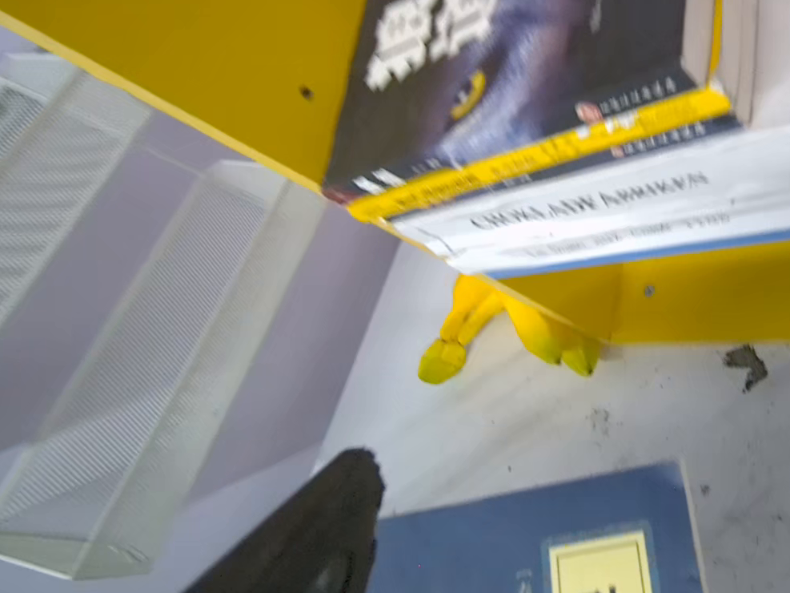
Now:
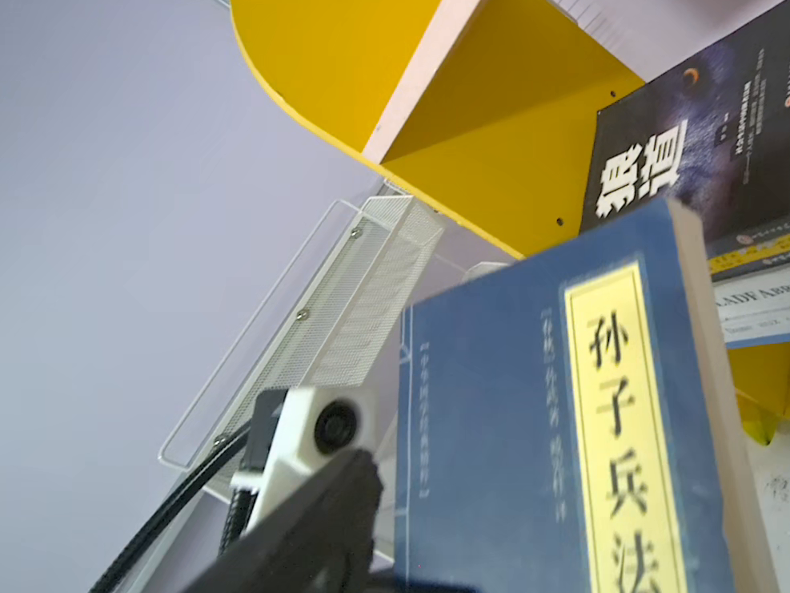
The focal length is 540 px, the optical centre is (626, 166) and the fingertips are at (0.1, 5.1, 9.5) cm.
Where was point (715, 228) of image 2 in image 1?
[544, 95]
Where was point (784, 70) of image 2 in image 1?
out of view
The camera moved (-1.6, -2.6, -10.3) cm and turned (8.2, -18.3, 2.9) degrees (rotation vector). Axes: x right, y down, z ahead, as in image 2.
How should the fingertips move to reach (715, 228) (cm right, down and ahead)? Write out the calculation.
Match in image 1: (544, 95)
Lens distortion: small, but non-square pixels can throw off triangulation
Depth by eye ≈ 28.4 cm
Right of the camera ≈ 4.7 cm
Down from the camera ≈ 3.1 cm
From the fingertips = (right, down, depth) - fingertips = (4.7, 3.1, 28.4) - (0.1, 5.1, 9.5) = (4.6, -2.0, 18.9) cm
Is that point where the fingertips would close? no
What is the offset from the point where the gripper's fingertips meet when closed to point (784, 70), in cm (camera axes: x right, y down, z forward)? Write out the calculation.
Match in image 1: out of view, so can't triangulate
Depth by eye ≈ 29.4 cm
Right of the camera ≈ 8.6 cm
Down from the camera ≈ -4.9 cm
From the fingertips = (right, down, depth) - fingertips = (8.6, -4.9, 29.4) - (0.1, 5.1, 9.5) = (8.5, -10.0, 19.9) cm
Is that point where the fingertips would close? no
